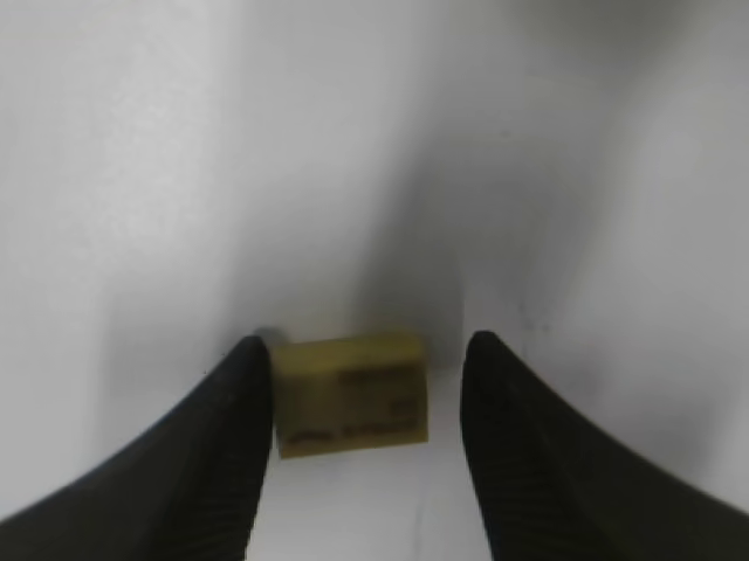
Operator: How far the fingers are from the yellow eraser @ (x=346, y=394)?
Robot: About 1.0 cm.
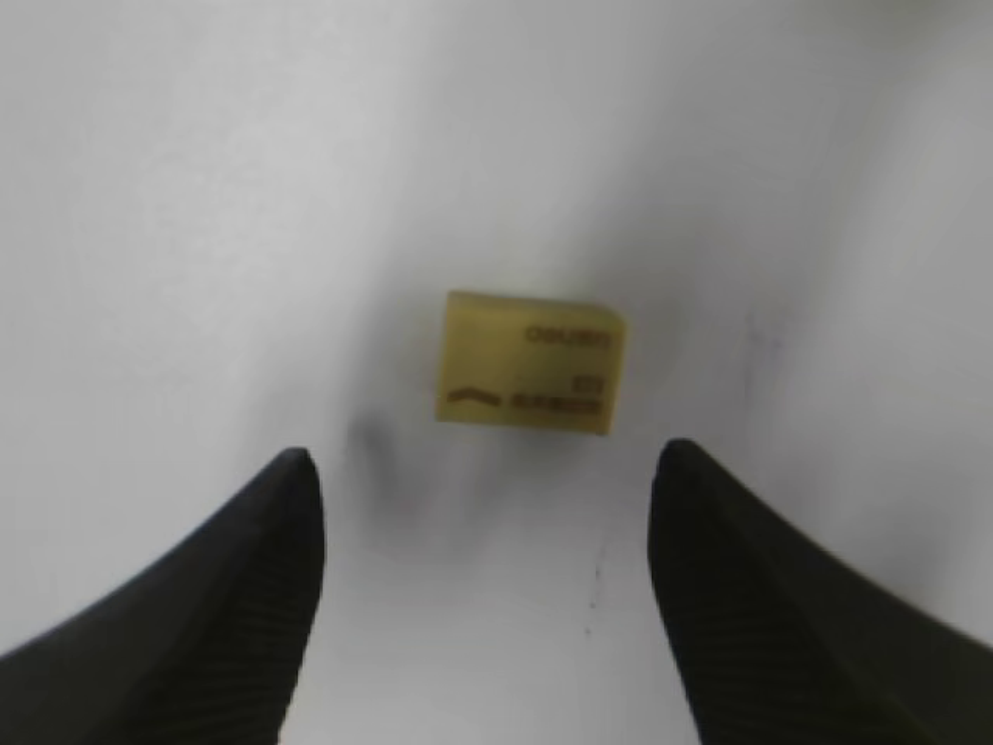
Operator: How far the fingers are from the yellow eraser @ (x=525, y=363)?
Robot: About 2.4 cm.
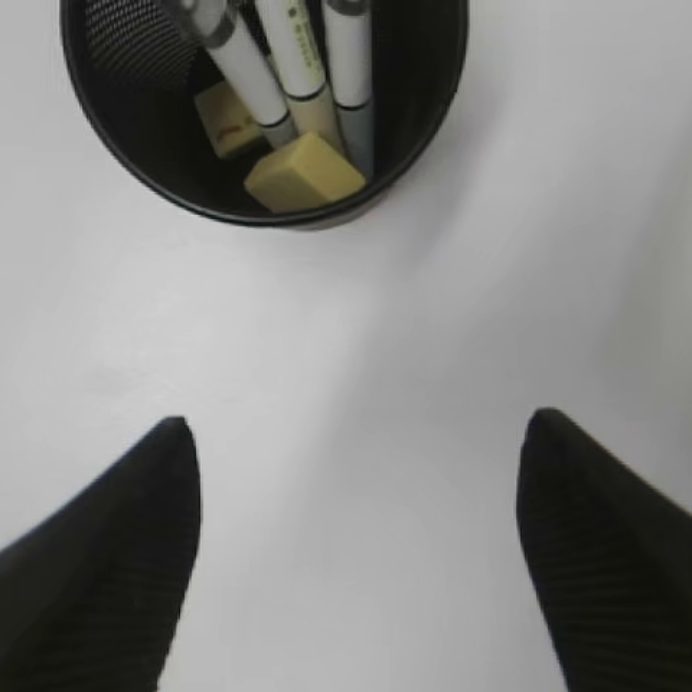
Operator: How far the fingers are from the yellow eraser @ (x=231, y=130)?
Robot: About 14.6 cm.
